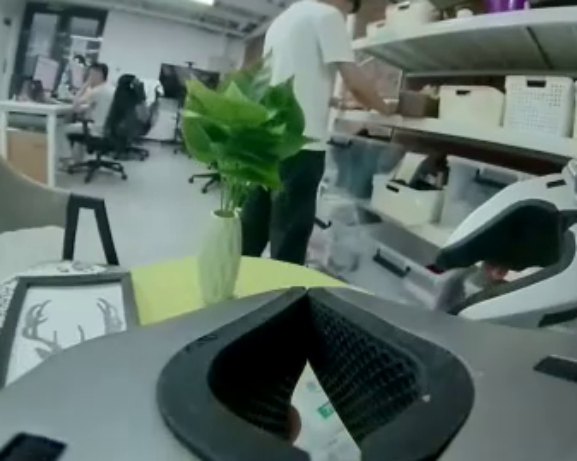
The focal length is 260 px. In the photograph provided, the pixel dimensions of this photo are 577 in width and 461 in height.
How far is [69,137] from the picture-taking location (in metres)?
2.18

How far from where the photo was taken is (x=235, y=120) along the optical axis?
20.7 cm

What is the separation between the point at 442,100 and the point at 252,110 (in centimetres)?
102.1

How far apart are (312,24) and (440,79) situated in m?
1.12

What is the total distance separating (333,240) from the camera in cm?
137.6

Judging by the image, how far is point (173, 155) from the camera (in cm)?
413.7

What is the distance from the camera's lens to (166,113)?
4.60 meters

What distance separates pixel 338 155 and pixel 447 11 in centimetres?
89.9

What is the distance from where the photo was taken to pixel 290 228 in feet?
3.54

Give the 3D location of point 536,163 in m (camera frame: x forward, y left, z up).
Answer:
(0.940, -1.222, 0.248)

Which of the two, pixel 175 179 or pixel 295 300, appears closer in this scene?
pixel 295 300

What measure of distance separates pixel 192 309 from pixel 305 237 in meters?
0.82

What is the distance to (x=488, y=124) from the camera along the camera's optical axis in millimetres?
748

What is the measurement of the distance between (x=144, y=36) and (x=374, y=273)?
5350 millimetres

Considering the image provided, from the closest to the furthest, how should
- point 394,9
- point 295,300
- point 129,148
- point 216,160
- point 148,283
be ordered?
point 295,300
point 216,160
point 148,283
point 394,9
point 129,148

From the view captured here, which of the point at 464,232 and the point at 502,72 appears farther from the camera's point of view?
the point at 502,72

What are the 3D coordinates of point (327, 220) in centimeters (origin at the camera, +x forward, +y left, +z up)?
(136.1, -20.7, 5.1)

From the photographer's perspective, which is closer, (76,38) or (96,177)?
(96,177)

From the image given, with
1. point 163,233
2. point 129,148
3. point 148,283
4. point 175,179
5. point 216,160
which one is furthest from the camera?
point 129,148

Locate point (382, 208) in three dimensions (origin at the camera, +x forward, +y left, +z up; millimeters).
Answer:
(1071, -402, 85)

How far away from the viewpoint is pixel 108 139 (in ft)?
7.51

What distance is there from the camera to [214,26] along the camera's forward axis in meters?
3.83

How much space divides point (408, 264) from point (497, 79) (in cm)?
118.9
